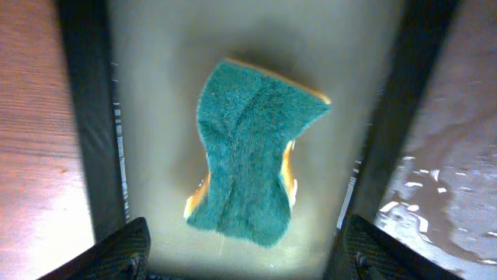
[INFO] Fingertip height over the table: 9 cm.
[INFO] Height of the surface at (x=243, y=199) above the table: 3 cm.
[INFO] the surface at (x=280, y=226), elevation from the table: 3 cm.
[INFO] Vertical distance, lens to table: 17 cm.
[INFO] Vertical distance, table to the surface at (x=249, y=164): 3 cm.
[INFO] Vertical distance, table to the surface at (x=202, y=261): 0 cm.
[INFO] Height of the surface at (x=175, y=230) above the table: 0 cm.
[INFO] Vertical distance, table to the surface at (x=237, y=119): 3 cm.
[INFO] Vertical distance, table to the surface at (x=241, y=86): 3 cm.
